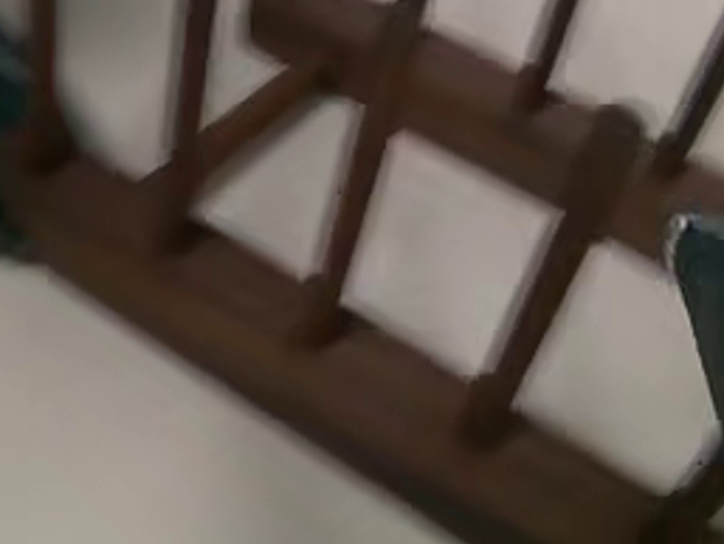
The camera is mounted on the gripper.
Estimate depth: the spot at x=584, y=88. (in millimetres) 320 millimeters.
Along the viewing direction, how far away is the spot at x=111, y=311? (in millimetres) 238 millimeters.
How far away does the spot at x=387, y=387 sit from the point where this was shot? (in millimetres) 223 millimeters.
Please report how much more distance separates the camera from the spot at x=423, y=97 than from the spot at x=187, y=131. (in millimetres) 62 millimeters.
what depth is the spot at x=322, y=69 at
(in millimetres) 292 millimeters.
What is the Euclidean distance between the spot at x=584, y=88 and the spot at x=500, y=119? (in millimetres) 50 millimeters.
how far is it the spot at x=322, y=69 to the spot at x=423, y=97
(in millimetres) 28 millimeters.
How much distance separates the camera from the spot at x=500, y=119? (in millimetres) 280 millimeters.
